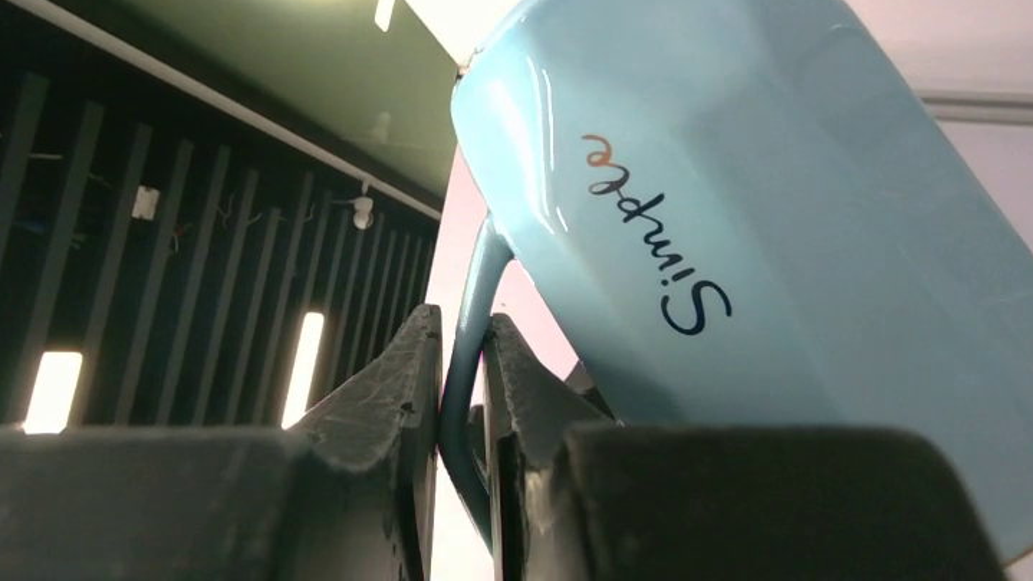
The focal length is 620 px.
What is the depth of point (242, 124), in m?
2.044
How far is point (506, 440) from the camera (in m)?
0.073
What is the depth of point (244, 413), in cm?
238.2
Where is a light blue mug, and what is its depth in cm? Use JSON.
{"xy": [750, 225], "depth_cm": 9.6}
